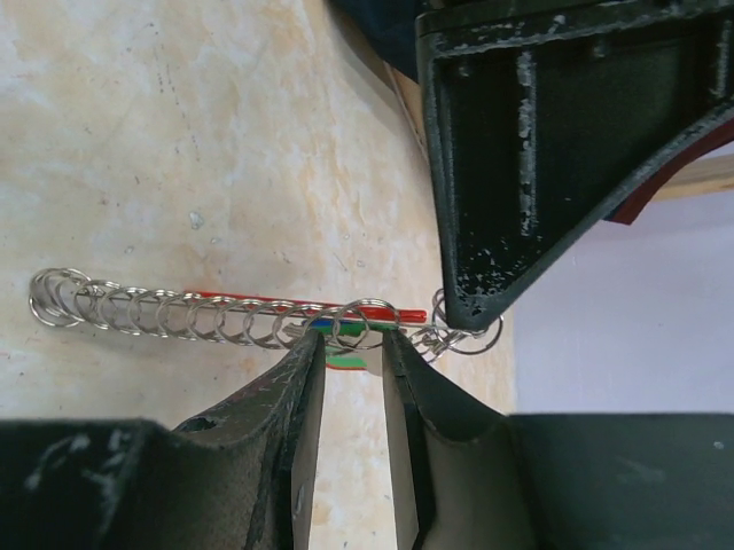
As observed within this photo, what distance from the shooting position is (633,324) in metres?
0.574

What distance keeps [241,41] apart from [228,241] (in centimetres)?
12.3

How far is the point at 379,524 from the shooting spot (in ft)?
1.101

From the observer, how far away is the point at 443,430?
0.068 metres

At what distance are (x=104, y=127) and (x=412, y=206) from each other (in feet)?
0.921

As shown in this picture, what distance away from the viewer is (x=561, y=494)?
36 millimetres

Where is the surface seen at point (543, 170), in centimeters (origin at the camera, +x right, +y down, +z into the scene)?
(4.5, -2.8, 11.4)

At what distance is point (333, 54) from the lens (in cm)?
34.2

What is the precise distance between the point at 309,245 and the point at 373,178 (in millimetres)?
105

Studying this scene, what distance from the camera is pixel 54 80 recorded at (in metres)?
0.180

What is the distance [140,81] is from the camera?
0.211 metres

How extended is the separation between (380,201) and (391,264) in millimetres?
54

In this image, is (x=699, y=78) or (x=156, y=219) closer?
(x=699, y=78)

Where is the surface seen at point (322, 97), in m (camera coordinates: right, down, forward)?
(-0.032, -0.132, 0.326)

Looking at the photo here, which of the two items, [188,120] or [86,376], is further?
[188,120]

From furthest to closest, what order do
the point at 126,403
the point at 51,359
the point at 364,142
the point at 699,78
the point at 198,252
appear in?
the point at 364,142 → the point at 198,252 → the point at 126,403 → the point at 51,359 → the point at 699,78

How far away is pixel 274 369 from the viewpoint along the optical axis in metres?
0.106
